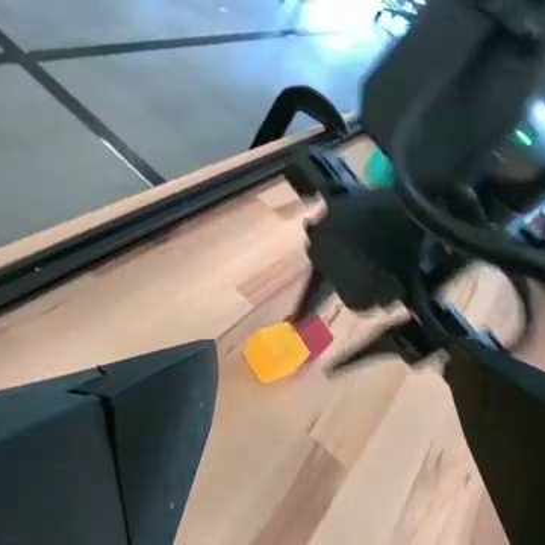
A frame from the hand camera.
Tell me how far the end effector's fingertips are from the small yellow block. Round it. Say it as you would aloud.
nine inches
